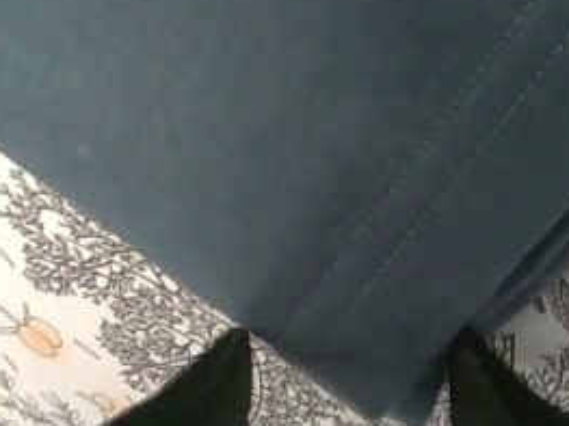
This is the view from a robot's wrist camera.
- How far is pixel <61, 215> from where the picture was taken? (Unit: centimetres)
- 17.9 cm
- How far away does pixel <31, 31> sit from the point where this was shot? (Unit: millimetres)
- 143 mm
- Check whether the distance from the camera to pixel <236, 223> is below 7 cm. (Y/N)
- N
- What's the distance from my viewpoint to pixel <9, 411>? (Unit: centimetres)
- 24.5 cm
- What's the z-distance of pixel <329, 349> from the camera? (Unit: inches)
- 6.0 in
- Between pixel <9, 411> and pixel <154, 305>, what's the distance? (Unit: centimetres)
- 8.7 cm
